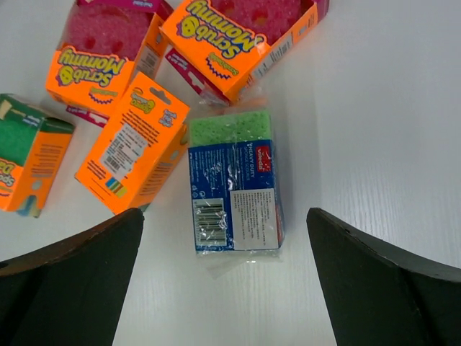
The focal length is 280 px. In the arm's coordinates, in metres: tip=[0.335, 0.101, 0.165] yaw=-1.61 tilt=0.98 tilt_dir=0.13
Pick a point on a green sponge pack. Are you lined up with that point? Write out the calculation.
Green sponge pack: pixel (234, 189)
Where the gripper would land, going straight down: (250, 209)
Offset right in the picture ≈ -0.013 m
Offset up in the picture ≈ 0.017 m
Picture right, in the arm's axes = (cos(yaw), sin(yaw)) = (cos(-1.61), sin(-1.61)) = (-0.039, -0.999)
Picture up, in the arm's axes = (-sin(yaw), cos(yaw)) = (0.999, -0.039)
Move = offset right × picture right + offset up × picture up = -0.013 × (-0.039, -0.999) + 0.017 × (0.999, -0.039) = (0.017, 0.012) m
Target = tip + move = (0.335, 0.101) + (0.017, 0.012) = (0.352, 0.113) m
Length of the move = √(0.017² + 0.012²) = 0.021 m
Lined up (within 0.02 m)? 0.021 ≥ 0.02, so no
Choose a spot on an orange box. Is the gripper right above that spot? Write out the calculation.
Orange box: pixel (140, 145)
Where the gripper would land, going straight down: (250, 209)
Offset right in the picture ≈ -0.110 m
Offset up in the picture ≈ 0.060 m
Picture right, in the arm's axes = (cos(yaw), sin(yaw)) = (cos(-1.61), sin(-1.61)) = (-0.039, -0.999)
Picture up, in the arm's axes = (-sin(yaw), cos(yaw)) = (0.999, -0.039)
Move = offset right × picture right + offset up × picture up = -0.110 × (-0.039, -0.999) + 0.060 × (0.999, -0.039) = (0.064, 0.108) m
Target = tip + move = (0.335, 0.101) + (0.064, 0.108) = (0.399, 0.209) m
Length of the move = √(0.064² + 0.108²) = 0.126 m
Lined up (within 0.02 m)? 0.126 ≥ 0.02, so no
